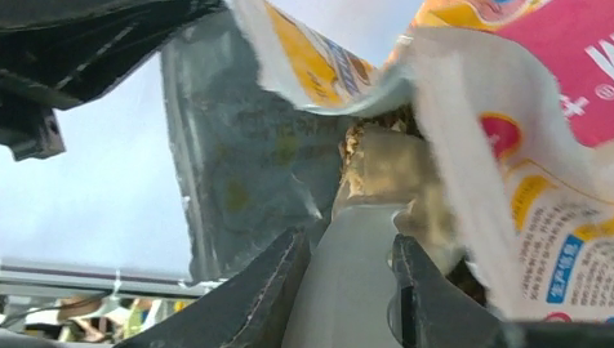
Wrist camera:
The spot at x=218, y=309 vs the spot at x=154, y=163: is the first one nearer the camera?
Answer:
Yes
What's the as-the-crow-flies distance from the spot at x=337, y=328 to the spot at x=154, y=163 (millimeters)?
Answer:
678
Work out which of the spot at x=577, y=187 and the spot at x=337, y=328 is closer to the camera.
Answer:
spot at x=337, y=328
The spot at x=204, y=319 is less than 40 millimetres from camera, true?
Answer:
No
How far does the spot at x=410, y=228 lie from the point of view of this shot (millimeters)?
Answer:
151
Not the pixel distance, the real one: how far is the spot at x=204, y=319 from the spot at x=218, y=309 (millimeters)?
Answer:
4
Find the depth of the spot at x=575, y=239. (in millimeters)
Answer:
218
Measure the straight-line distance from the spot at x=410, y=228 to the spot at x=577, y=187. (in millimeters)
Answer:
67
